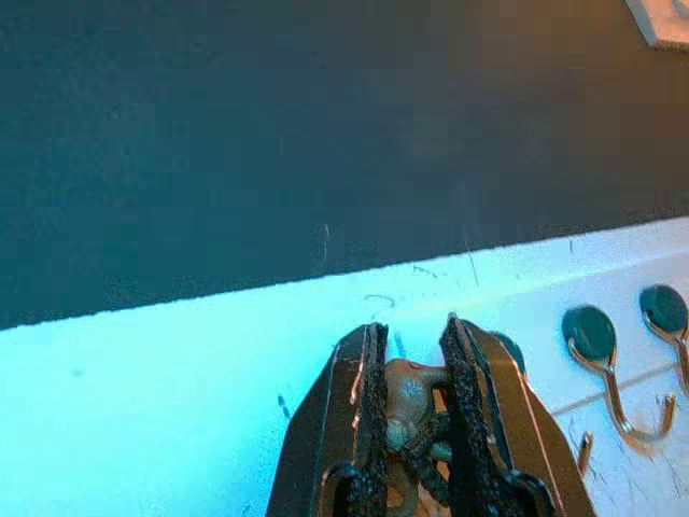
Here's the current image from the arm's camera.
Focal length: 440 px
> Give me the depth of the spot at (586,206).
19.1 cm
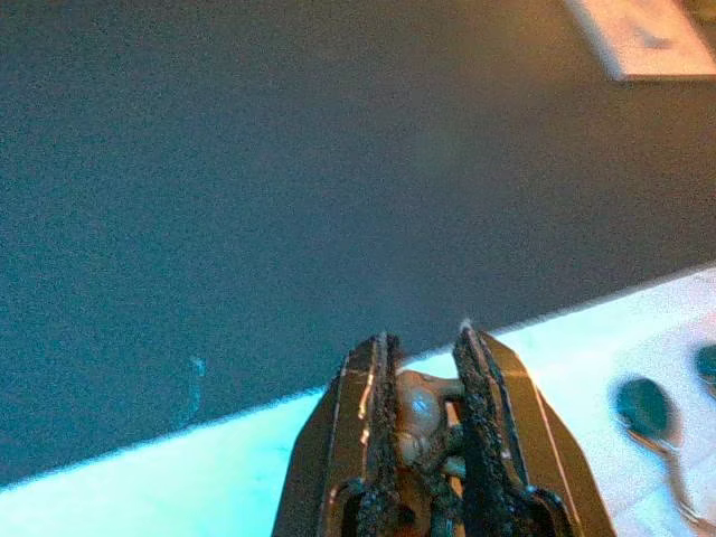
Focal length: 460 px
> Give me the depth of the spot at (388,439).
8.2 cm
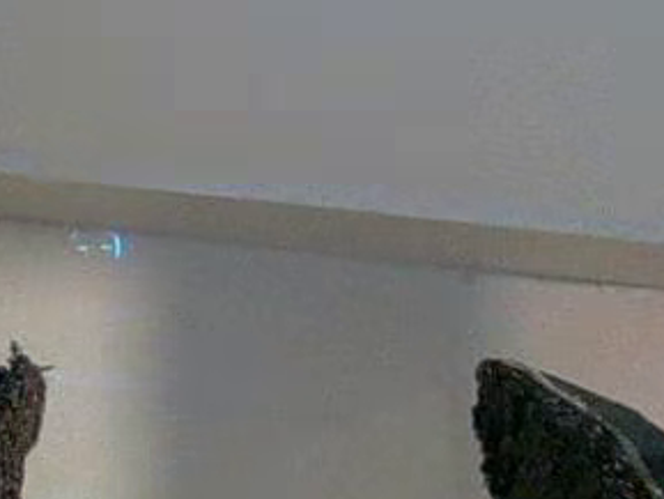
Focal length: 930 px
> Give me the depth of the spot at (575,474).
9.5 cm
